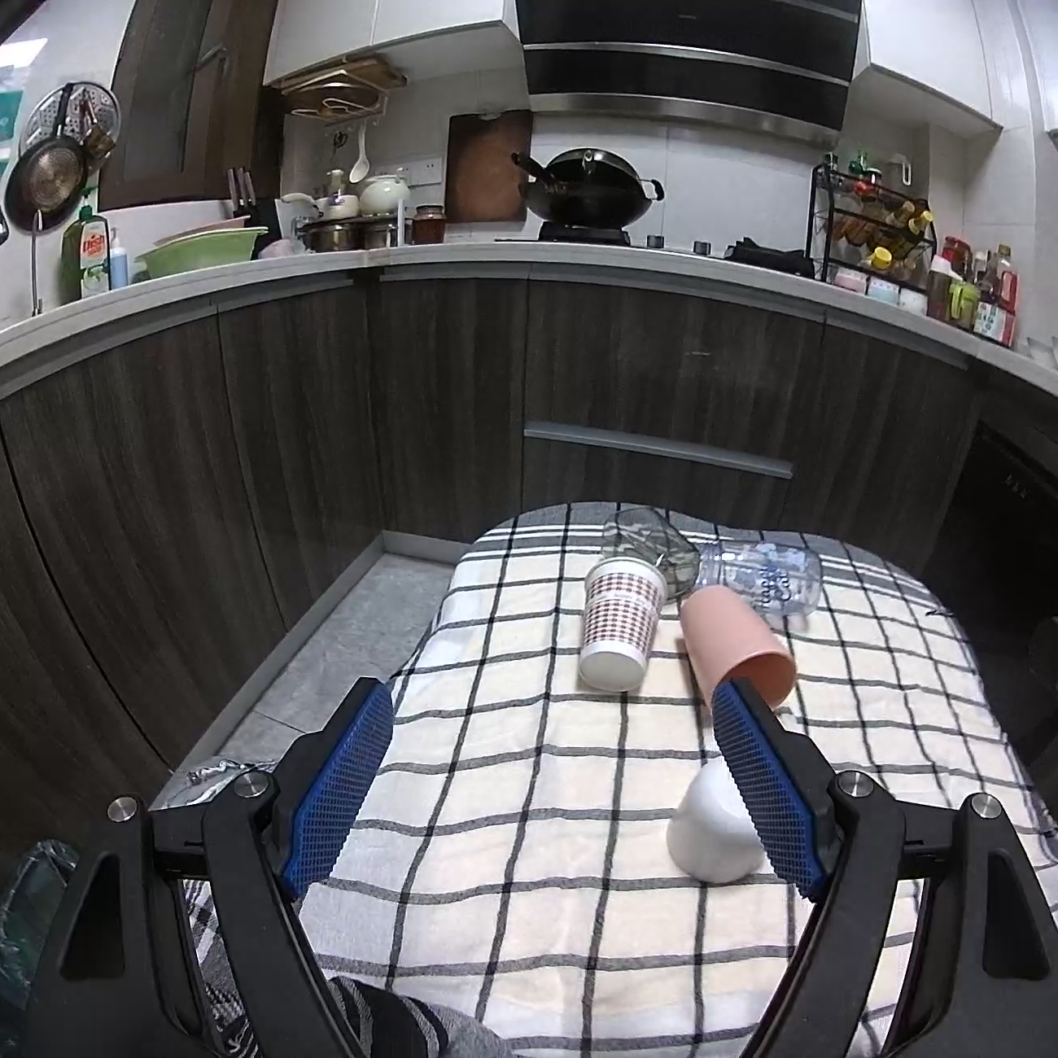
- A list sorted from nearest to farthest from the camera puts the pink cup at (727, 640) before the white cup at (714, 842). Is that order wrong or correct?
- Wrong.
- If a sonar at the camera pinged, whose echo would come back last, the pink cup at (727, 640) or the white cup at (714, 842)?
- The pink cup.
